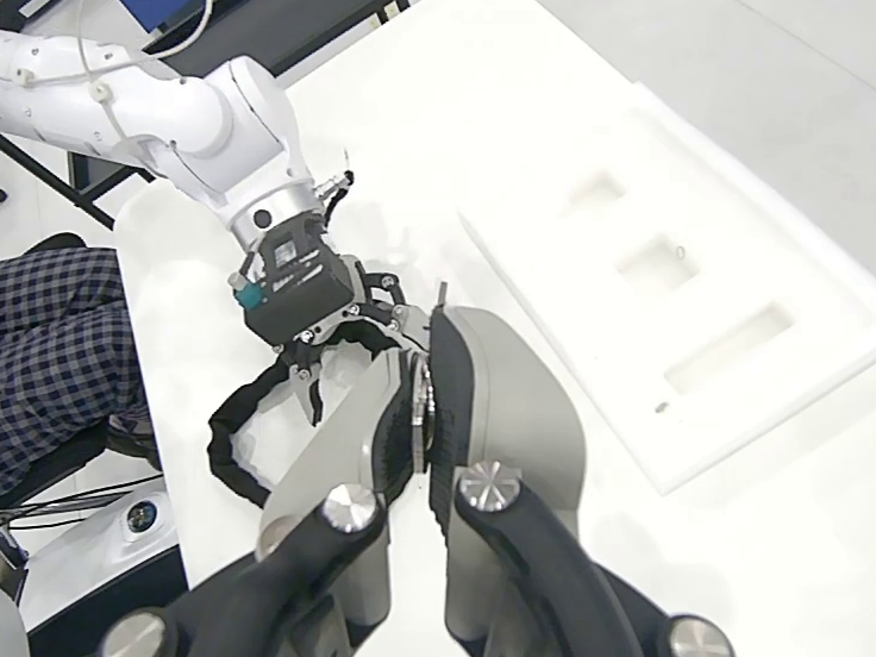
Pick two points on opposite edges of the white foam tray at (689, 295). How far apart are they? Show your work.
Physical size ≈ 20.8 cm
Edges: (561, 359), (780, 198)
Apparent size = √((780 - 561)² + (359 - 198)²) = 272 px
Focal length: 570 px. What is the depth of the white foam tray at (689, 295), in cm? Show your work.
Distance from the camera = focal length × physical size / apparent size = 570 × 20.8 / 272 = 43.6 cm
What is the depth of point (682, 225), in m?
0.45
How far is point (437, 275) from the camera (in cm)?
54.6
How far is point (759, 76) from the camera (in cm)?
123.7
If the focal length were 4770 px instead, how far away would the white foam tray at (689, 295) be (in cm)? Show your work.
Distance from the camera = focal length × physical size / apparent size = 4770 × 20.8 / 272 = 364.8 cm
